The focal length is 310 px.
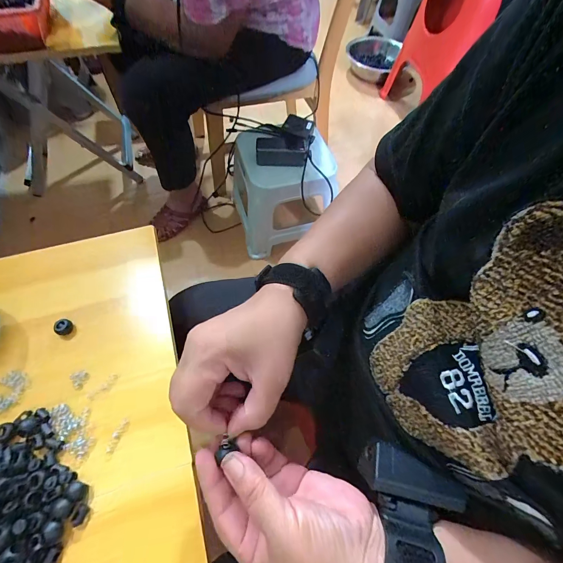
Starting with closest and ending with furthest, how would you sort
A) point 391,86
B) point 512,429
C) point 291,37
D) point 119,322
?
point 512,429 < point 119,322 < point 291,37 < point 391,86

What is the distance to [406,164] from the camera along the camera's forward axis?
0.29m

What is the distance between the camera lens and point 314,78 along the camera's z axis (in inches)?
35.71

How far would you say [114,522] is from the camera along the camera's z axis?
0.867 ft

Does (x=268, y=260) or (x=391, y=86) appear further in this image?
(x=391, y=86)

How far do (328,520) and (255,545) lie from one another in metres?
0.05

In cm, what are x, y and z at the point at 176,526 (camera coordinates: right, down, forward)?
(-9.1, 21.2, 26.5)

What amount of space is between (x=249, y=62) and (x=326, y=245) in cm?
64.0

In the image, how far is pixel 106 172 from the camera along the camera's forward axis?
1093 mm

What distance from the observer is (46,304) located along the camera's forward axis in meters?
0.37

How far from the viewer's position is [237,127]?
0.88 m

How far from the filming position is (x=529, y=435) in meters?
0.17

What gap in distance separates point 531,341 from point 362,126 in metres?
1.42

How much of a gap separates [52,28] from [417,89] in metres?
1.47

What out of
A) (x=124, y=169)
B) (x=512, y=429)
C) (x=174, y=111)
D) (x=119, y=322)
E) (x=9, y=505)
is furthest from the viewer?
(x=124, y=169)

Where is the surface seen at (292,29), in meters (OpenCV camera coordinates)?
(0.025, -0.589, 0.718)

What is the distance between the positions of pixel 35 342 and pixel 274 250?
27.31 inches

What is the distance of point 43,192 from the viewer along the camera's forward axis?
1.12 m

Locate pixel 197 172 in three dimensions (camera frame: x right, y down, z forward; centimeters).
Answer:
(-33.8, -43.9, 123.4)

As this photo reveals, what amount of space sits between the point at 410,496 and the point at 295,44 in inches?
35.85

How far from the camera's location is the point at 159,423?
0.998 ft

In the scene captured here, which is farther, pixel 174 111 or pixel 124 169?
pixel 124 169

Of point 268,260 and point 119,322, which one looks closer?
point 119,322
